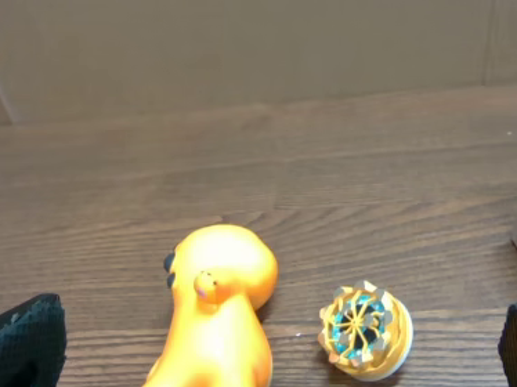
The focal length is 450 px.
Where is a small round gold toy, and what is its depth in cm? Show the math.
Pixel: (365, 337)
Endpoints: (330, 305), (404, 361)
Size in the image = √((404 − 330)² + (361 − 305)²) = 93 px
Real size ≈ 5.0 cm
Distance = focal length × real size / size in the image = 450 × 5.0 / 93 = 24.2 cm
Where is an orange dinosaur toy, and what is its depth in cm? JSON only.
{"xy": [212, 369], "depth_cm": 20.3}
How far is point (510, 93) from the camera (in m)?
0.56
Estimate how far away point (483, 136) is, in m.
0.48
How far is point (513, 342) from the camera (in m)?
0.09
